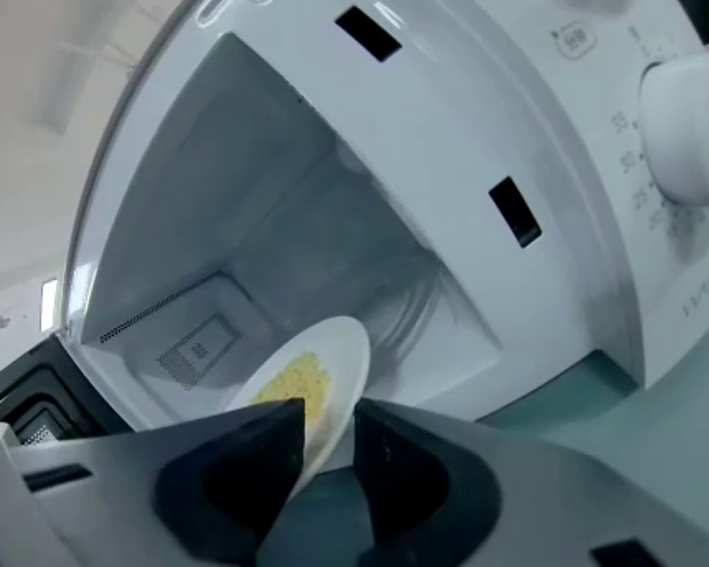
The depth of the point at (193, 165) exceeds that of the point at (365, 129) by 5.1 cm.
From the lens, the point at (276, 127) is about 16.4 cm away.
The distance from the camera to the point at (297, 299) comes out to 41.6 cm.
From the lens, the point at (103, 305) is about 15.4 cm away.
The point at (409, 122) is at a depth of 7.2 cm.
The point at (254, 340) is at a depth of 38.8 cm.
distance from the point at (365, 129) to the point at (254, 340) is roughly 38.5 cm
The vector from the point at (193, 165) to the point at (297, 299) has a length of 30.7 cm.
